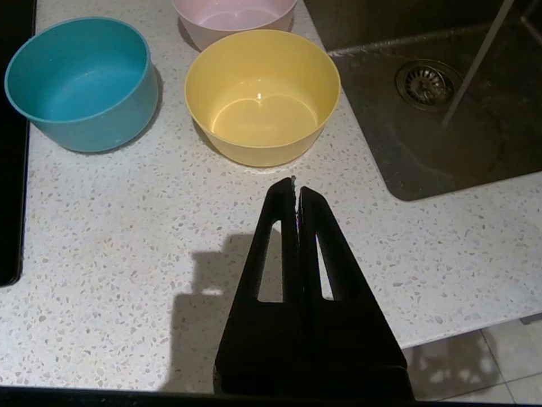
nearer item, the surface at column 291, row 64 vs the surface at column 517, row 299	The surface at column 517, row 299
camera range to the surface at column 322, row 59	0.286 m
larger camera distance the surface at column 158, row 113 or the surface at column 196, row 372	The surface at column 158, row 113
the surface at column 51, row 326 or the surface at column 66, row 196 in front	The surface at column 51, row 326
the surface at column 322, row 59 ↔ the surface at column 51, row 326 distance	0.272 m
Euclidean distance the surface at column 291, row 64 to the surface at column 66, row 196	0.210 m
